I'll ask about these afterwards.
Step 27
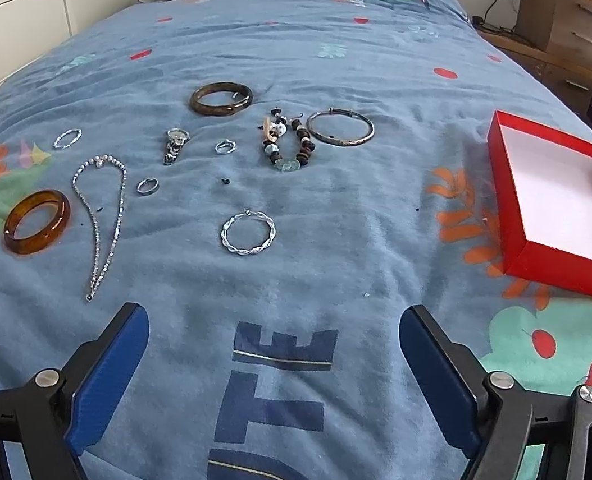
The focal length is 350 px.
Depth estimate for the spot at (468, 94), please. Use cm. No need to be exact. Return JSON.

{"value_cm": 44}

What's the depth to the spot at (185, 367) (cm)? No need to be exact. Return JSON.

{"value_cm": 18}

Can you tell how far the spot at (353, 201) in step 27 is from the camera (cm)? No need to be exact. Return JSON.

{"value_cm": 26}

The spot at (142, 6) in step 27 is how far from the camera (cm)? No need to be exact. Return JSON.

{"value_cm": 106}

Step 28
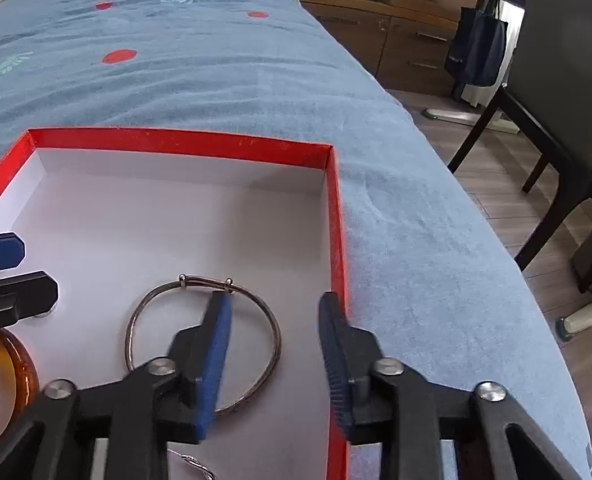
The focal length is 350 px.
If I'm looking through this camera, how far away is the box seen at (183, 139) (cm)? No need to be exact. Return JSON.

{"value_cm": 18}

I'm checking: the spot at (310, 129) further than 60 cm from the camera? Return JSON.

{"value": false}

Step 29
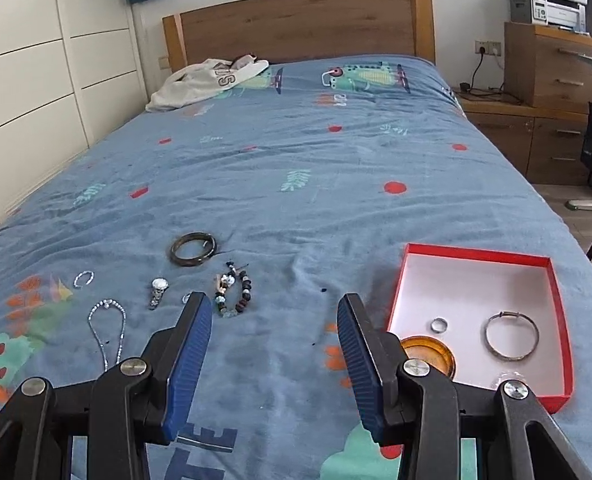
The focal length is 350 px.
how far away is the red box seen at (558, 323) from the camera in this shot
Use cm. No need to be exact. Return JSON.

{"value_cm": 30}

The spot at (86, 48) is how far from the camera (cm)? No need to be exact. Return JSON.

{"value_cm": 139}

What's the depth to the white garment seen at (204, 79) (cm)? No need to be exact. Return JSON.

{"value_cm": 149}

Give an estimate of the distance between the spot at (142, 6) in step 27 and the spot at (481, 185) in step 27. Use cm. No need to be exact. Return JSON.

{"value_cm": 142}

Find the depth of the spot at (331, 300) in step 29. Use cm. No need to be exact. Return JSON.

{"value_cm": 42}

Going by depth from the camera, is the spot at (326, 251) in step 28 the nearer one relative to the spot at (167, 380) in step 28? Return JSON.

{"value": false}

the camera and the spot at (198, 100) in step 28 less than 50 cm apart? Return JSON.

{"value": true}

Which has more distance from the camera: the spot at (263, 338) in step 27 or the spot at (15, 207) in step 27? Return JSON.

{"value": "spot at (15, 207) in step 27"}

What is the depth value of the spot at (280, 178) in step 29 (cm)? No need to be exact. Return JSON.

{"value_cm": 72}

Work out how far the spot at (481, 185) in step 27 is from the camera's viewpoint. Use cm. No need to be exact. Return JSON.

{"value_cm": 28}

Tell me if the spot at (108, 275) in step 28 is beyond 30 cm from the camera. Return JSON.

{"value": false}

